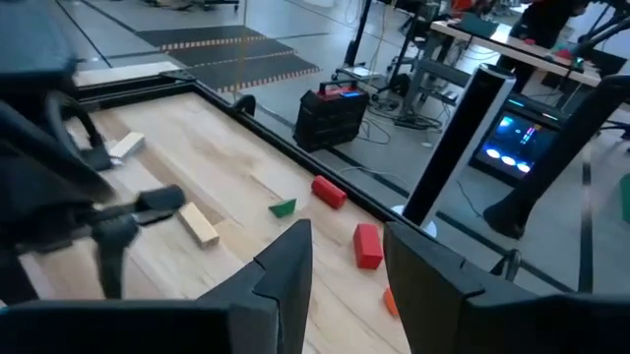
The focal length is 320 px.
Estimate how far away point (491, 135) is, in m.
2.390
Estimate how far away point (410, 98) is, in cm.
293.3
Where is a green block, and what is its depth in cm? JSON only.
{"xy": [283, 209], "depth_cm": 49.7}
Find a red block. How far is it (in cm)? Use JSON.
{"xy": [368, 251], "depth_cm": 44.7}
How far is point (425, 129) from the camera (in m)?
2.921
